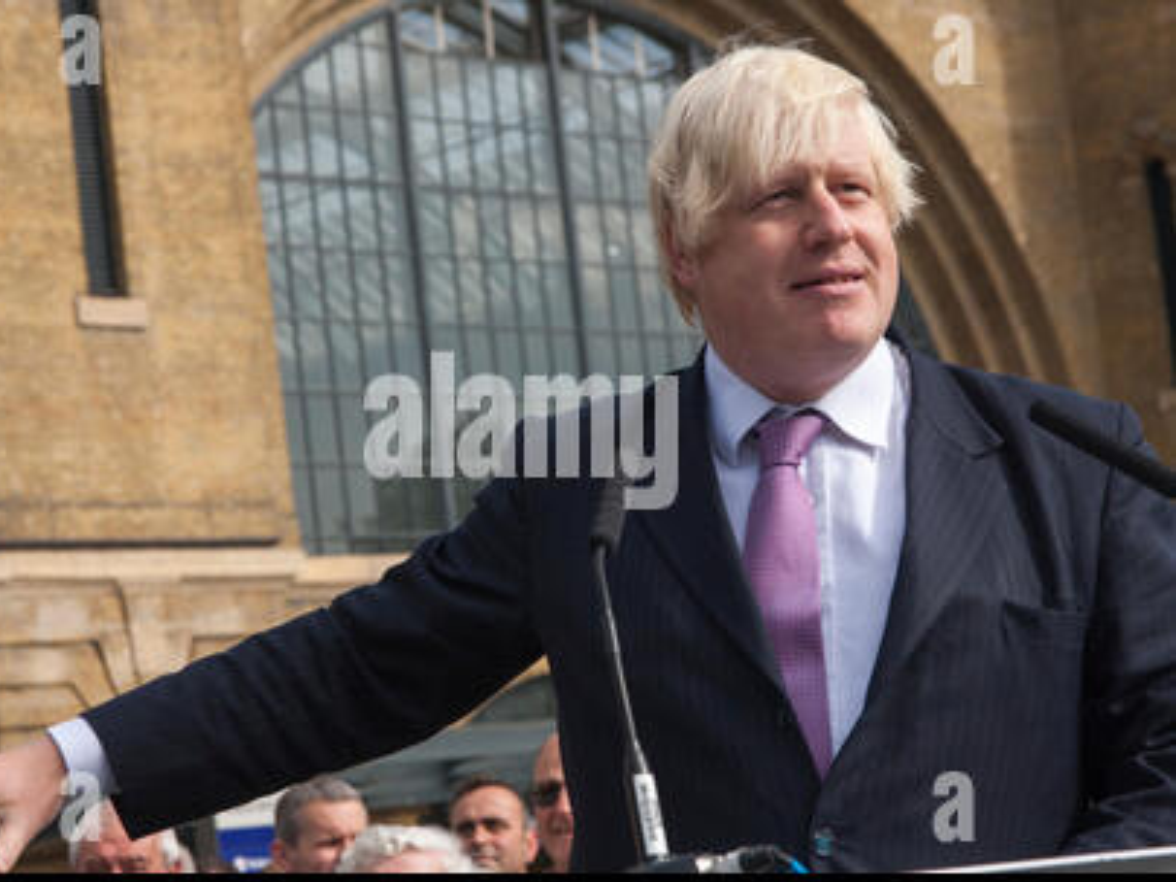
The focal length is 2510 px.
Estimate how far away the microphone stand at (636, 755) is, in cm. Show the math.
Edge pixels: (608, 478), (795, 872)
Actual size ≈ 37.3 cm
Size in pixels = √((795 - 608)² + (872 - 478)²) = 436 px
Distance = focal length × actual size / size in pixels = 2510 × 37.3 / 436 = 214.7 cm
